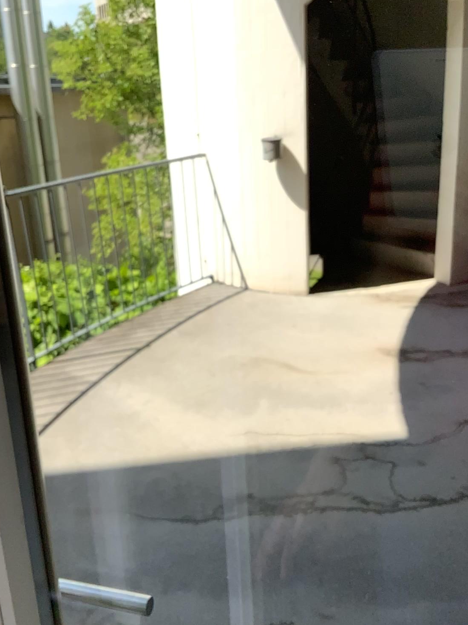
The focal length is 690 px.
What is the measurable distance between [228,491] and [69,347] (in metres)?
0.58

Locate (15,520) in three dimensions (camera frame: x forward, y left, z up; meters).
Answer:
(0.63, 0.20, -0.19)

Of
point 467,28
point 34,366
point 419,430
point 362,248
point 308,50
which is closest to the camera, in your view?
point 467,28

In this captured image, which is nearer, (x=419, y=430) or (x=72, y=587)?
(x=419, y=430)

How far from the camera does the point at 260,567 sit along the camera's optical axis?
2.15 metres

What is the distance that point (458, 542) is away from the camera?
127 centimetres

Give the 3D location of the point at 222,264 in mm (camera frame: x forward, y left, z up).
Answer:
(1132, 19, 79)

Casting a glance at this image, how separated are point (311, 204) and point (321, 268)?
0.21 meters

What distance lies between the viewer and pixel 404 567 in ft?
4.43

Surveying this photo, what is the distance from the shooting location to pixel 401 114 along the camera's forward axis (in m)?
0.90

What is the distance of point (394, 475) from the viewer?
3.84ft

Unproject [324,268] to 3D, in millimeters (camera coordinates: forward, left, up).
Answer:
(2297, -302, 150)

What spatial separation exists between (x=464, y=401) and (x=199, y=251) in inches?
19.2

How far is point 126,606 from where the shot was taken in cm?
153

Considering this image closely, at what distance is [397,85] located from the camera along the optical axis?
34.8 inches

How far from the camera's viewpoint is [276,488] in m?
2.04

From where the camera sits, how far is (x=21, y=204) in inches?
54.7

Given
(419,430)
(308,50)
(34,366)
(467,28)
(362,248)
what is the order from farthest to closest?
(308,50) → (34,366) → (362,248) → (419,430) → (467,28)

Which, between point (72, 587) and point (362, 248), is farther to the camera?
point (72, 587)

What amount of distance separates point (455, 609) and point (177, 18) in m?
1.12

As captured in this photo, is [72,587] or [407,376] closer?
[407,376]

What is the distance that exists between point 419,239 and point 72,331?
74 cm

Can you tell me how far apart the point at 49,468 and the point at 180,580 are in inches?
36.1
